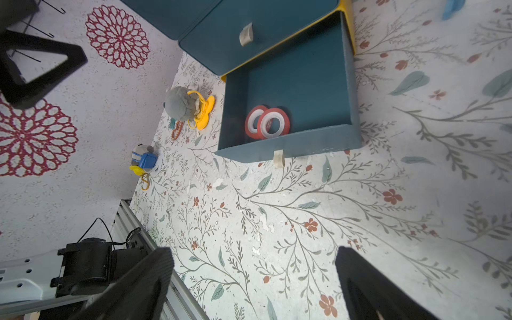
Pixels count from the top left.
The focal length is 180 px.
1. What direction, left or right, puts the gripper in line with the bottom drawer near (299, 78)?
right
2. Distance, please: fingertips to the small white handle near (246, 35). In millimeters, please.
202 millimeters
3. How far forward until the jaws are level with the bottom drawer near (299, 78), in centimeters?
24.5 centimeters
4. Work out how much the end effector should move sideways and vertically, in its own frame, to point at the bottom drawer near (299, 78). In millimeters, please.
70 millimeters to the right, 65 millimeters up
